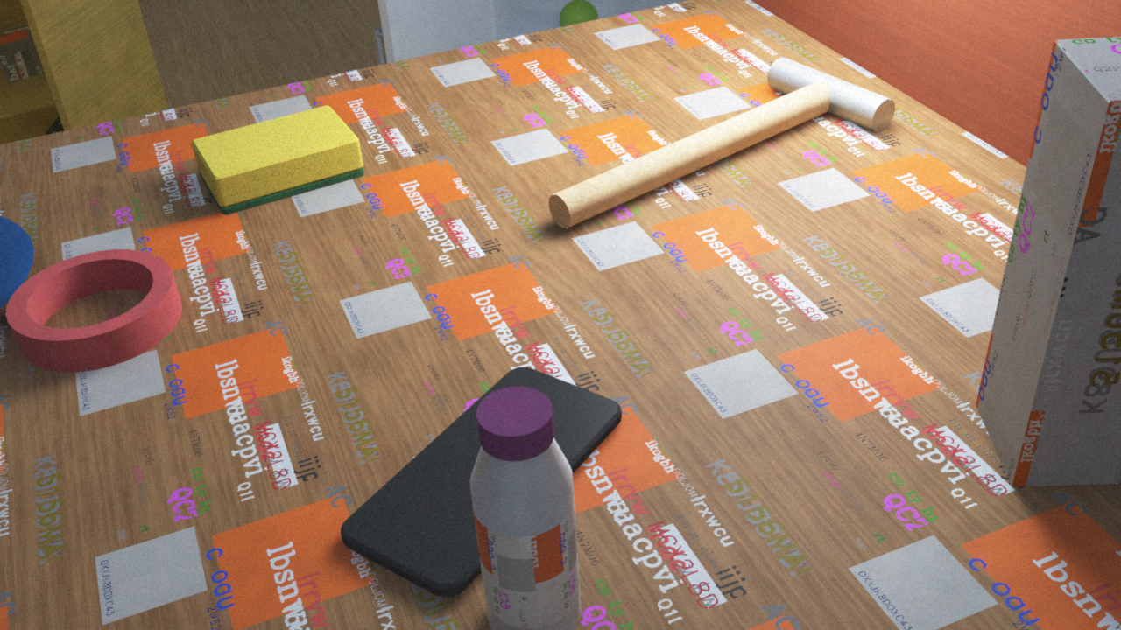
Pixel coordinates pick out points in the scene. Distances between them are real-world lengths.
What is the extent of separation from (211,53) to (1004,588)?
2.726m

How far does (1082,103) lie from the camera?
46.2 cm

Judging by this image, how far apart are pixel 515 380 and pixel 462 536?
120mm

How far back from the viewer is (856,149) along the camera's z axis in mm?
853

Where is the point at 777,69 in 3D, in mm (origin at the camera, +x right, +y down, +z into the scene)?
(178, -201, 924)

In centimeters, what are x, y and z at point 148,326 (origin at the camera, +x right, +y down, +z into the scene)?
(-25.1, 0.7, 68.6)

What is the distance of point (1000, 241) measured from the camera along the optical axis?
740 mm

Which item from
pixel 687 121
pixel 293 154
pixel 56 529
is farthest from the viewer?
pixel 687 121

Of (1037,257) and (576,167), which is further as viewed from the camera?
(576,167)

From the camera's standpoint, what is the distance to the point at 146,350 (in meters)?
0.690

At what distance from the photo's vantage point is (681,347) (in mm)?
666

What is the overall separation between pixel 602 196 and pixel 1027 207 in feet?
1.040

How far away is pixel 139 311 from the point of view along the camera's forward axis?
0.684 metres

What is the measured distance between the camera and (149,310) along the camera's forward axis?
0.684m

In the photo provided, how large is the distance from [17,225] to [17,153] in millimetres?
154

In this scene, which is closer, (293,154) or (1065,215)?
(1065,215)

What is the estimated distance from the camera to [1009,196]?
78.5 cm

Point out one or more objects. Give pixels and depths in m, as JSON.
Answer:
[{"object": "hammer", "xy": [726, 139], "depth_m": 0.834}]
